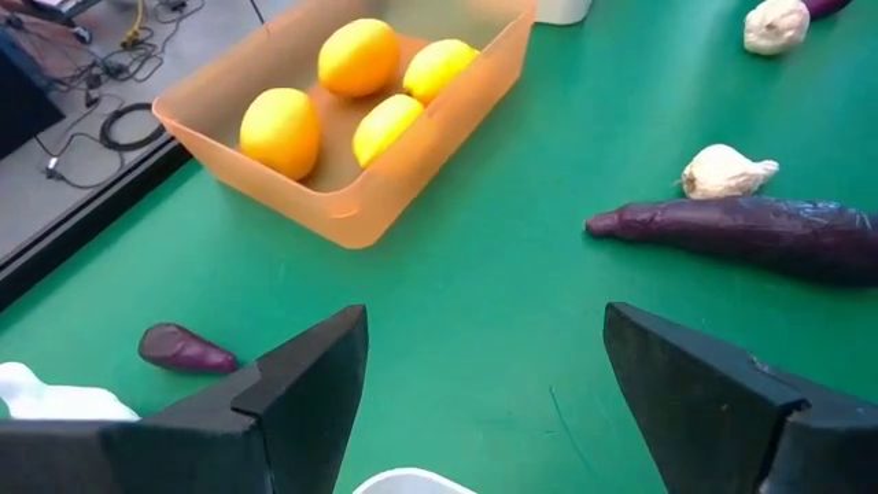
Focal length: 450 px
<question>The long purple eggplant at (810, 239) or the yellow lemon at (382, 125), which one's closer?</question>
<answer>the long purple eggplant</answer>
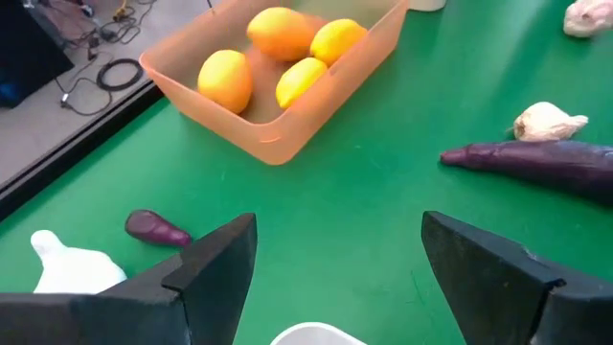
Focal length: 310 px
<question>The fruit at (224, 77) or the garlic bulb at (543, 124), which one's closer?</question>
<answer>the garlic bulb</answer>
